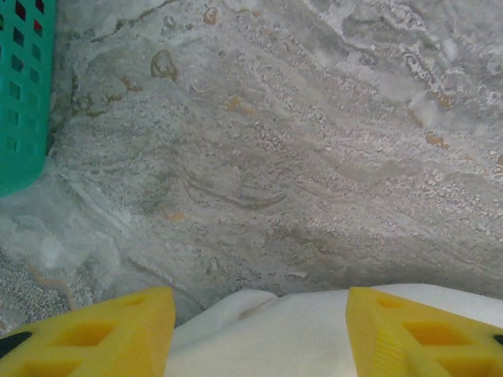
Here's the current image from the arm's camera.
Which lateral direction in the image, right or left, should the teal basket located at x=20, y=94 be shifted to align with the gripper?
right

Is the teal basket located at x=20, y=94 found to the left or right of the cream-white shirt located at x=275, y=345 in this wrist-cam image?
left

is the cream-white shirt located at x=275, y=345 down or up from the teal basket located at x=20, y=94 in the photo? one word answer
down

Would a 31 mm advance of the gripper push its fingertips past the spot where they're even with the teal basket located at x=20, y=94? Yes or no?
no

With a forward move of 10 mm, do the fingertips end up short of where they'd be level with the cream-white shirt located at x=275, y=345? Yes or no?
yes

